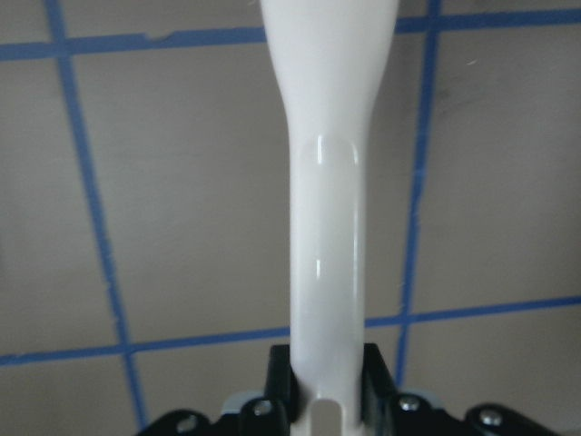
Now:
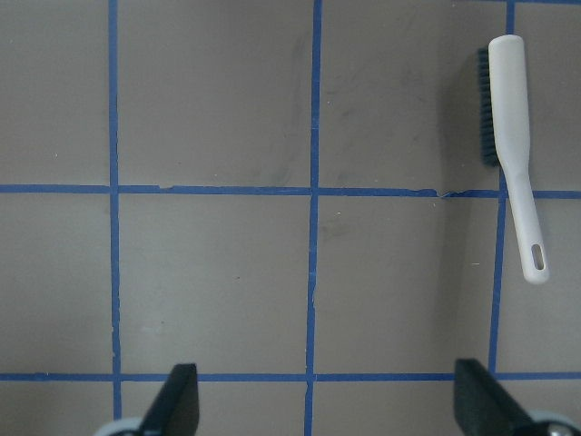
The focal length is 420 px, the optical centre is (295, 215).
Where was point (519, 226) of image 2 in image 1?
out of view
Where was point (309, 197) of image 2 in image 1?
[424, 37]
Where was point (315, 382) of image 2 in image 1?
[415, 324]
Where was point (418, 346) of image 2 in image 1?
[564, 264]
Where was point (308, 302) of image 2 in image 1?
[410, 217]
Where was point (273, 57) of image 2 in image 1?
out of view
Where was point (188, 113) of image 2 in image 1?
out of view
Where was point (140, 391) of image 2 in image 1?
[164, 357]
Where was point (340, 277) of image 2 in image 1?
[464, 174]
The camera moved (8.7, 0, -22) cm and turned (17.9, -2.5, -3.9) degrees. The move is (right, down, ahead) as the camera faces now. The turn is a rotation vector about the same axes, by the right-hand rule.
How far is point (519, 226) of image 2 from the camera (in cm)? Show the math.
In image 1: out of view, so can't triangulate
Depth by eye ≈ 46.4 cm
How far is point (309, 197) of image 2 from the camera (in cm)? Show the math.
In image 1: (424, 37)
Lens distortion: small
Without the rotation = (424, 37) rotated by (-17.9, 2.5, 3.9) degrees = (441, 185)
Parallax in x = 441 - 309 = 132 px
Pixels from centre = 441 - 295 = 146 px
Depth = (focal length × move right - pixels from centre × move ahead) / parallax = (420 × 8.7 - 146 × (-22)) / 132 = (3654 - (-3212)) / 132 = 6866 / 132 = 52.0 cm
